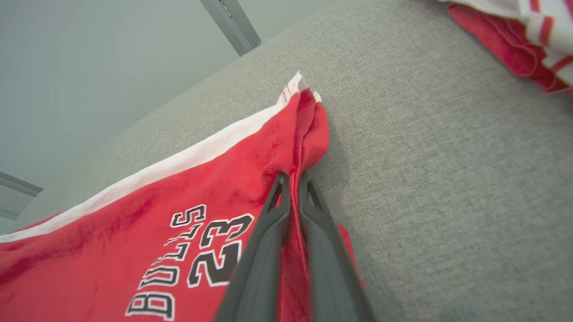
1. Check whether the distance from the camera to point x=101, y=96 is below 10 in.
No.
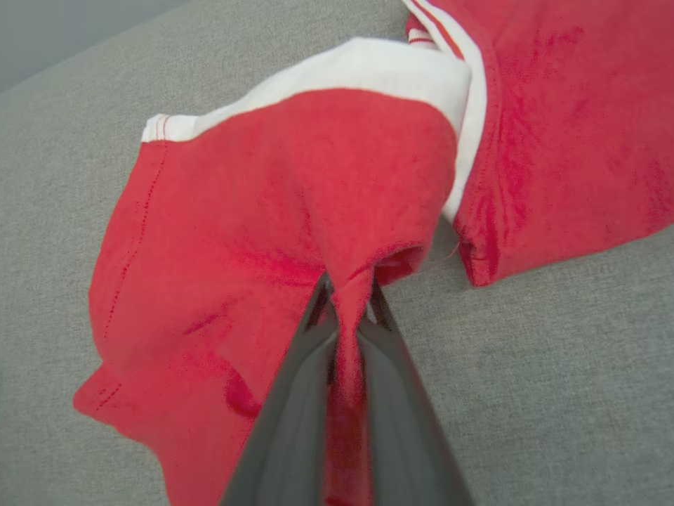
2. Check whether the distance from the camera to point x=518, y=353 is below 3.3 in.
No.
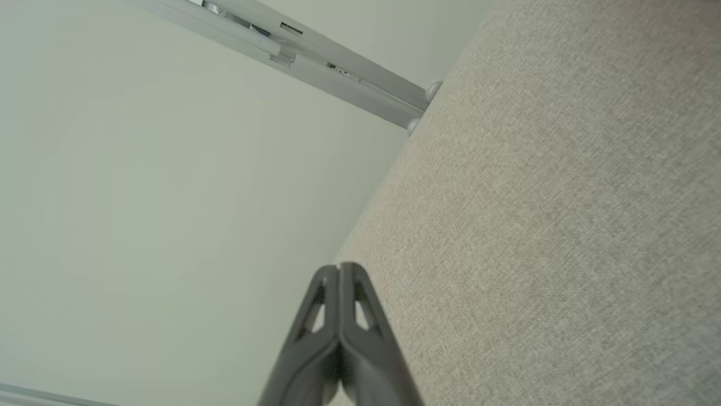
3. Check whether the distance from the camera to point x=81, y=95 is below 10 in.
No.
